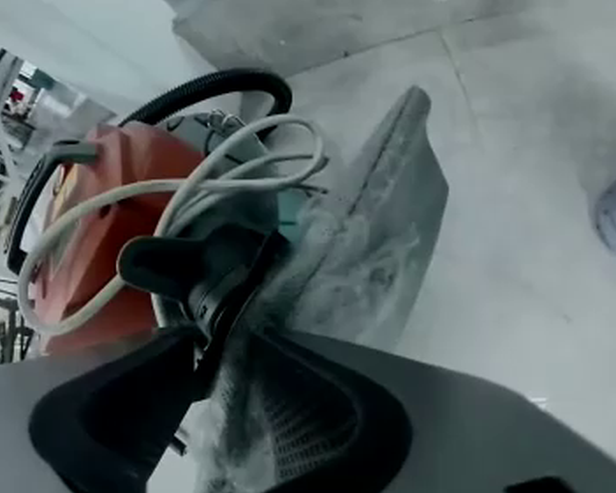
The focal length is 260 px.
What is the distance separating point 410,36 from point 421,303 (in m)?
0.575

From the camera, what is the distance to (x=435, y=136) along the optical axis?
47.1 centimetres

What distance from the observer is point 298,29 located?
50.3cm

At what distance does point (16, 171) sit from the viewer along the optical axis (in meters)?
0.346

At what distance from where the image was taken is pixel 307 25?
0.495 metres

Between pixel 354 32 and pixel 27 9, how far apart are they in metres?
0.709

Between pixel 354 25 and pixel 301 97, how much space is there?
0.217 m

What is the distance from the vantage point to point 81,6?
25.3cm

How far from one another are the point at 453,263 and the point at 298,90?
53.5 cm

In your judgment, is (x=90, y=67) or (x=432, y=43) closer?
(x=90, y=67)

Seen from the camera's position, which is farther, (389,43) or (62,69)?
(389,43)

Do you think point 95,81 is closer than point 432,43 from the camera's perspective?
Yes

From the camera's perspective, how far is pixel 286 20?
476 millimetres

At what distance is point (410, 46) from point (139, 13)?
0.633 meters

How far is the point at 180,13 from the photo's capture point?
454 mm

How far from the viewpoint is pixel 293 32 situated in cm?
51.1

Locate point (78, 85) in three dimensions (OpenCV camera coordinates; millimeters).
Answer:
(-524, -369, 397)

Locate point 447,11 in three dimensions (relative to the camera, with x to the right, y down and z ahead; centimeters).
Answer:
(34.6, -48.4, 44.7)

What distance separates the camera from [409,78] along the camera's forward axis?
50.8 centimetres

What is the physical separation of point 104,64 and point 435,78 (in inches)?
27.77

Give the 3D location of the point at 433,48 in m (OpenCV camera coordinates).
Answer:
(0.305, -0.413, 0.492)
